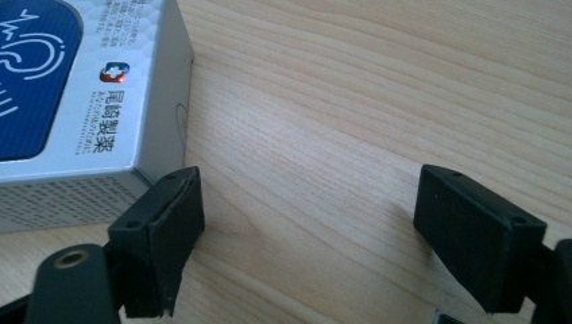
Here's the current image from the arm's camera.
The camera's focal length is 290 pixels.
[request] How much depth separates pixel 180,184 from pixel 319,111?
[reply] Around 5.2cm
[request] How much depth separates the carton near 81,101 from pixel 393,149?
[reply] Around 2.8cm
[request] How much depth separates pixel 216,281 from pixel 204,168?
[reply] Around 2.0cm
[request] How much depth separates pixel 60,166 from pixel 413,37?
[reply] Around 7.3cm
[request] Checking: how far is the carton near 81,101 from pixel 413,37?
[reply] Around 15.1cm
